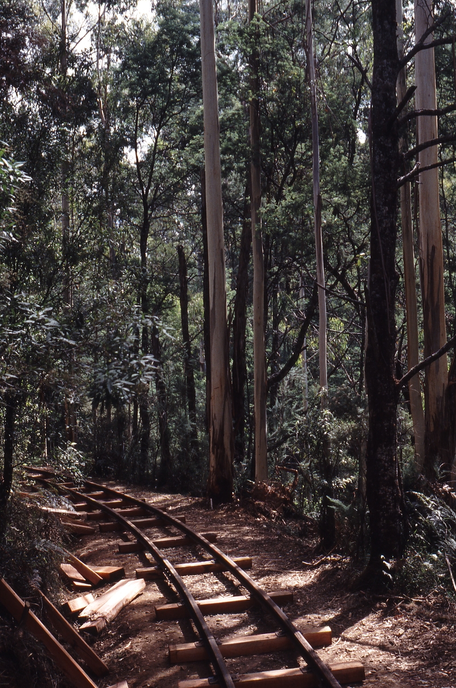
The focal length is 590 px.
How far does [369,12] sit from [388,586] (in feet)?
49.9

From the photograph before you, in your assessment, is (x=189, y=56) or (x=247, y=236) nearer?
(x=247, y=236)

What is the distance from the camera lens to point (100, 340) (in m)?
5.88

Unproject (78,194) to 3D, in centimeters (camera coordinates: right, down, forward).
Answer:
(-380, -378, 1496)

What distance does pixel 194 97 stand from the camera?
23188mm

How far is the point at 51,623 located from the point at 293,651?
2.25m

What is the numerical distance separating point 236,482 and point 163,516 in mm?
3586

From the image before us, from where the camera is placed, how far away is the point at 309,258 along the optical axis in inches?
681

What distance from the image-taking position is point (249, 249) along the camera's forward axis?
16.6m

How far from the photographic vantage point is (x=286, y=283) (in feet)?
61.3

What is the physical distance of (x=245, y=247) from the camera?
54.2ft

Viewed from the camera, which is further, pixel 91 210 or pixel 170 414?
pixel 170 414

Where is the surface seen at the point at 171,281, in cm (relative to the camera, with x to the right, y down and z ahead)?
(-244, -272, 2564)

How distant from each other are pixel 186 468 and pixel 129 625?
36.5ft

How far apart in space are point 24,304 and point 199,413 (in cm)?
1607

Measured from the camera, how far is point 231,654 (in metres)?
4.86

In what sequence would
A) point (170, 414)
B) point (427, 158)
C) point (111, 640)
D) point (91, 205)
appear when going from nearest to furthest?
1. point (111, 640)
2. point (427, 158)
3. point (91, 205)
4. point (170, 414)

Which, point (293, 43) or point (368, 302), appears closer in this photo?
point (368, 302)

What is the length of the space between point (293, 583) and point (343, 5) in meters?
18.4

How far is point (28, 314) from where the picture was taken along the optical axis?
225 inches

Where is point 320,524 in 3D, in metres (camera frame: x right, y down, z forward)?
(1.25, 2.46, 8.03)

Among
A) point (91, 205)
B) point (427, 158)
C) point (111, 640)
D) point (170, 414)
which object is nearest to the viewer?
point (111, 640)

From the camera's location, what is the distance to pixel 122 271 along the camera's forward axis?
48.9ft
